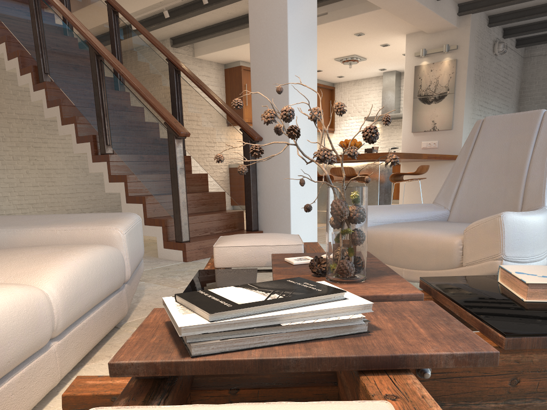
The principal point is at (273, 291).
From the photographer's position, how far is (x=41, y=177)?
8.23 meters

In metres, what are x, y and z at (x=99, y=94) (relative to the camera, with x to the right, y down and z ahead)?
(-1.59, -1.79, 4.24)

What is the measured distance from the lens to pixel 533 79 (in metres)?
9.25

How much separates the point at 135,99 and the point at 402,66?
757cm

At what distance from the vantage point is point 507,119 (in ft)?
8.45

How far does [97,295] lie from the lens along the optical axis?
184cm

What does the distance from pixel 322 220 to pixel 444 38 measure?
3433 millimetres

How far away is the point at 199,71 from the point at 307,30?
16.7 feet

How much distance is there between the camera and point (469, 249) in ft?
6.45

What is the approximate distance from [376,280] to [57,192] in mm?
8440

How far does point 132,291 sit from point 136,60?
3.94 meters

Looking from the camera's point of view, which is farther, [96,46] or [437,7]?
[437,7]

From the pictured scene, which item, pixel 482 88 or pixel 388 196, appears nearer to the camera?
pixel 388 196

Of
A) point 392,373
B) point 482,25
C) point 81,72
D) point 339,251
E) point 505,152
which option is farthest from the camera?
point 482,25

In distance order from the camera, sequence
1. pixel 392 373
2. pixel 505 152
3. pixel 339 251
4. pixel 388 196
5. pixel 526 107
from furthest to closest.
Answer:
pixel 526 107 → pixel 388 196 → pixel 505 152 → pixel 339 251 → pixel 392 373

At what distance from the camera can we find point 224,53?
827 centimetres

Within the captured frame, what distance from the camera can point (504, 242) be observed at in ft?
6.06

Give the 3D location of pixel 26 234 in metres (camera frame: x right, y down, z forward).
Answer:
(-1.16, -0.27, 2.19)

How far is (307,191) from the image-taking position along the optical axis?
14.9ft

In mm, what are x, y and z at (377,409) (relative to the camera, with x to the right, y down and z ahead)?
(133, 151, 594)

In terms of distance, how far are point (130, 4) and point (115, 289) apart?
5.47 m

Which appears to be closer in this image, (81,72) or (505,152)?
(505,152)

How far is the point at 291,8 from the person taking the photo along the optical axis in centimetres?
399
